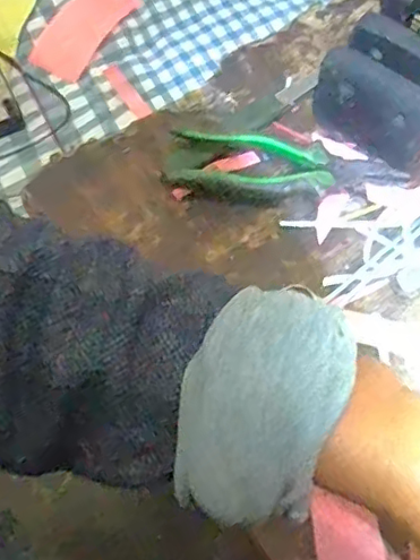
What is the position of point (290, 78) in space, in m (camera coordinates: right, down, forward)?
(0.073, -0.184, 0.581)

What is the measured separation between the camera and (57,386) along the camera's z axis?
11.46 inches

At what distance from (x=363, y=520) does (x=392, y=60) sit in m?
0.35

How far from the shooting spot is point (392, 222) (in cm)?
51.5

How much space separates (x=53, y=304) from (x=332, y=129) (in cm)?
34.2

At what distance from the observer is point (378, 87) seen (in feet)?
1.61

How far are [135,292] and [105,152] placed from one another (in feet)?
0.93

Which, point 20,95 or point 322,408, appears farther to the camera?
point 20,95

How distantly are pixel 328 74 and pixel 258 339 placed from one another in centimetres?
30.2

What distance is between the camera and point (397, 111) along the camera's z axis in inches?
19.19

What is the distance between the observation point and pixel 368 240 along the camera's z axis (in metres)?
0.51

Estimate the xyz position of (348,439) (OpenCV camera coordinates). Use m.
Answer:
(0.059, 0.067, 0.289)

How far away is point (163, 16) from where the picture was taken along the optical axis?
0.89 meters

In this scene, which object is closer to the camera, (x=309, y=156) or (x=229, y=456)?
(x=229, y=456)

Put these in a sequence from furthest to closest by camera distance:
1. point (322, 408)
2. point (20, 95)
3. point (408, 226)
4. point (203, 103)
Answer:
point (20, 95)
point (203, 103)
point (408, 226)
point (322, 408)

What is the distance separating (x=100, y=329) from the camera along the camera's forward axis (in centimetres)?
29.3

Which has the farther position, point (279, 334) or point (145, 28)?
point (145, 28)

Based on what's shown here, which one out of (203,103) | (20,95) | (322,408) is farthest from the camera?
(20,95)

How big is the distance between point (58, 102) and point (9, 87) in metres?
0.06

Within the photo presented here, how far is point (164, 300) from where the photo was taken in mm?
305

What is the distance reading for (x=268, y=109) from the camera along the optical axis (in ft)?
1.86

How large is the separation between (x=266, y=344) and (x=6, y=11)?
77.2cm

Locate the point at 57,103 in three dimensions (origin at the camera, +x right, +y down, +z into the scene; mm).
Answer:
(-194, -224, 833)
